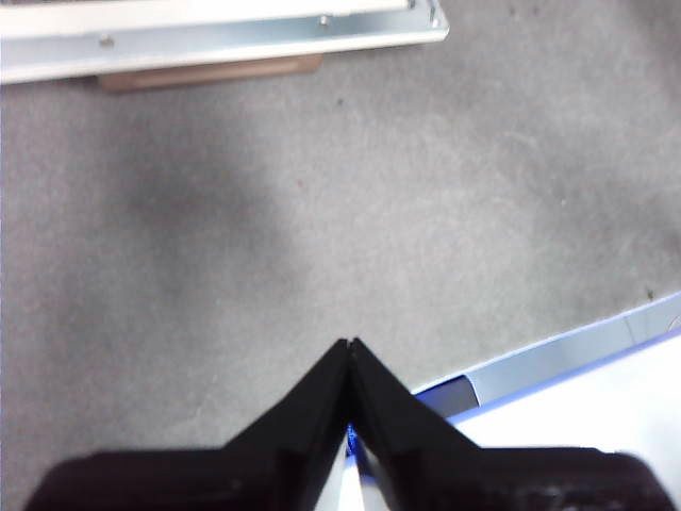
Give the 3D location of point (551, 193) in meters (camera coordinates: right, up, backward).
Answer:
(0.153, 0.047, -0.364)

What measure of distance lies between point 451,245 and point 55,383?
246 millimetres

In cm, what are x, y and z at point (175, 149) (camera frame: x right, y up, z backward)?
(-10.4, 6.4, -29.1)

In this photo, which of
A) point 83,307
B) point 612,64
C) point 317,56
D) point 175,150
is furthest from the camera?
point 612,64

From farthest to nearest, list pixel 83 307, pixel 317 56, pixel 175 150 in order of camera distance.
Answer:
pixel 317 56
pixel 175 150
pixel 83 307

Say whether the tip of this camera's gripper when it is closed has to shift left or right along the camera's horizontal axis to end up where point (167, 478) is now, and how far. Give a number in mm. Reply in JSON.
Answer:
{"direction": "left", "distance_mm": 20}

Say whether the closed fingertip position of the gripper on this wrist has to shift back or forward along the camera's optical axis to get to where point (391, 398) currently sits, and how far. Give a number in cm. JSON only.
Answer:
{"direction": "back", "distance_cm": 3.8}

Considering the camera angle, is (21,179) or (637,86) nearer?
(21,179)

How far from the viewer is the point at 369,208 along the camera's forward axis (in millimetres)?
319

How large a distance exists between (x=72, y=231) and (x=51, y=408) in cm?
9.2

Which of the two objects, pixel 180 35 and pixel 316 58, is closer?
pixel 180 35

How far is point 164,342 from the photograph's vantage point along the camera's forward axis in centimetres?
26.5

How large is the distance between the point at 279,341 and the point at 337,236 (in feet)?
0.246

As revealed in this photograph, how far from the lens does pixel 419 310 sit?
0.313 m

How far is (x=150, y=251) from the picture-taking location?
0.898 feet

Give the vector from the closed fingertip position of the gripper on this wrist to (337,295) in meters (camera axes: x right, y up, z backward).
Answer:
(-0.006, 0.003, -0.167)

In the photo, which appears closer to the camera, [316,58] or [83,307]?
[83,307]

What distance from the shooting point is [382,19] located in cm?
30.2

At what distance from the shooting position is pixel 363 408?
0.316ft

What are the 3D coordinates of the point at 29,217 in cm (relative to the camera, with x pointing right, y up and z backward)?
(-17.1, 2.1, -26.0)

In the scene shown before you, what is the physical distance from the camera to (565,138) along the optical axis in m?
0.379

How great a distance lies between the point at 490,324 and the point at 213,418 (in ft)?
0.606

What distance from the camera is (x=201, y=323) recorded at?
0.273 m

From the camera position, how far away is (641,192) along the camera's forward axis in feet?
1.278

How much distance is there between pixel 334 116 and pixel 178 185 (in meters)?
0.113

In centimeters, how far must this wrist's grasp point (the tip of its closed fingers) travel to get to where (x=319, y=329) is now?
16.0

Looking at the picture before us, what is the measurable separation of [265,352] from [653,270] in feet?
0.997
